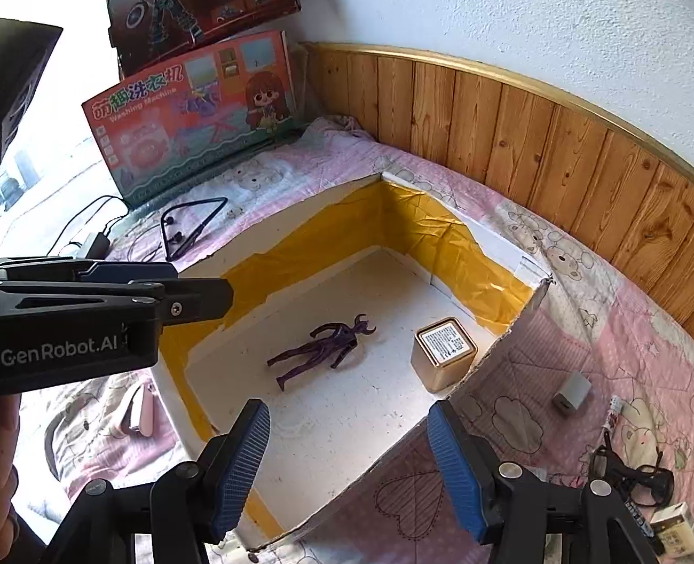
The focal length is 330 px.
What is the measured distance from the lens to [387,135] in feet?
2.215

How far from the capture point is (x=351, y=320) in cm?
36.9

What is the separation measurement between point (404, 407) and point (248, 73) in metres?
0.757

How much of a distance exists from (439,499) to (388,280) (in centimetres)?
26.0

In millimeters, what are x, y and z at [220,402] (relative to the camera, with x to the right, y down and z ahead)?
(-130, 121, 303)

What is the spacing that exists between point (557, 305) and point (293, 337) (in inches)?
13.35

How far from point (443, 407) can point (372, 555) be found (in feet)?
0.662

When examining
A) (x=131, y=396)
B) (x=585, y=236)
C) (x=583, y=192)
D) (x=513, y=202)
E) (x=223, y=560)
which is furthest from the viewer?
(x=513, y=202)

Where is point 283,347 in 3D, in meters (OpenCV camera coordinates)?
(-0.069, 0.070, 0.348)

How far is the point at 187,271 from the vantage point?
0.881 feet

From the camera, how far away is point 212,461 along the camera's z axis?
7.7cm

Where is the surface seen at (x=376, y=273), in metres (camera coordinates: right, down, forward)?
(0.037, -0.011, 0.417)

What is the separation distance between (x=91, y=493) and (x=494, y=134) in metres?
0.627

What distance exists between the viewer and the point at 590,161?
0.376m

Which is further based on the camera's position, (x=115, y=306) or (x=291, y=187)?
(x=291, y=187)

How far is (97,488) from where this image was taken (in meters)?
0.055

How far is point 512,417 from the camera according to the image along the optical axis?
0.277 meters

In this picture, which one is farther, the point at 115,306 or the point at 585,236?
the point at 585,236

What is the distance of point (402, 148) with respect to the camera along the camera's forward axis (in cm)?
66.9

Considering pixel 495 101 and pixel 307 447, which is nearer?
pixel 307 447

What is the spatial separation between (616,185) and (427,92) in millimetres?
371

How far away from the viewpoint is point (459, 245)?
32.8cm

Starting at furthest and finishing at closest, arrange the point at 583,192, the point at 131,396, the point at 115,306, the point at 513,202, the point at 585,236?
1. the point at 513,202
2. the point at 585,236
3. the point at 583,192
4. the point at 131,396
5. the point at 115,306
